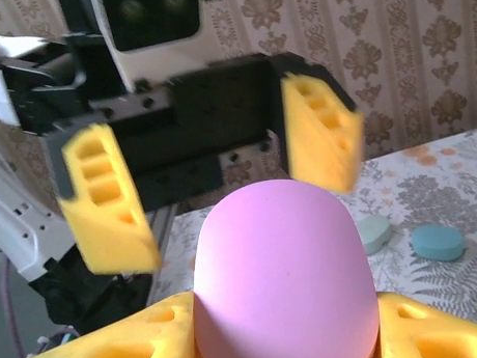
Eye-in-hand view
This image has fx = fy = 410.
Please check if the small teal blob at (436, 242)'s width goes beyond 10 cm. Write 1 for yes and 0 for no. 0
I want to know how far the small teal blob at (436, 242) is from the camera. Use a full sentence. Measured from the camera, the small teal blob at (436, 242) is 48.0 cm away.
